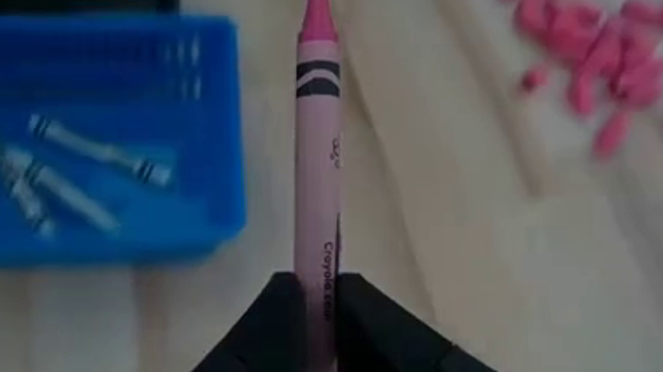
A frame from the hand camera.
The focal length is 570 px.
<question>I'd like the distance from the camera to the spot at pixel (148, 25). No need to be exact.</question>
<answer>~0.26 m</answer>
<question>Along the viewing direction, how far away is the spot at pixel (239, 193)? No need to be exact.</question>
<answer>~0.23 m</answer>
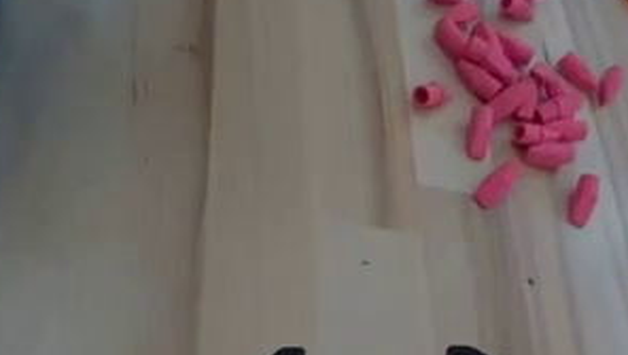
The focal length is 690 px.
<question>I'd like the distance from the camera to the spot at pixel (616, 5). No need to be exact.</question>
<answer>~0.44 m</answer>
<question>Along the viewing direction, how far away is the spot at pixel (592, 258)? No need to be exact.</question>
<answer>~0.32 m</answer>
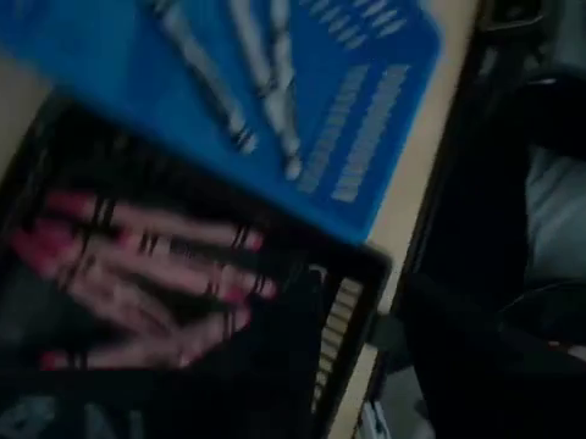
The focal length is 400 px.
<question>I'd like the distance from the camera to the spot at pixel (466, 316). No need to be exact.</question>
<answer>~0.07 m</answer>
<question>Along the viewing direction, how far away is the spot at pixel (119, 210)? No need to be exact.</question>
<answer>~0.17 m</answer>
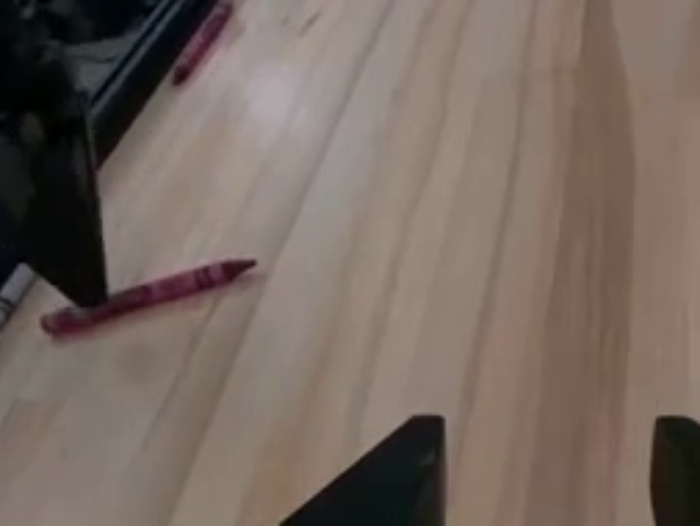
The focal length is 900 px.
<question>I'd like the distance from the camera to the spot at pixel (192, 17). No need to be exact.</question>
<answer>~0.59 m</answer>
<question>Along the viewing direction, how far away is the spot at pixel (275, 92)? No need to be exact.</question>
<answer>~0.49 m</answer>
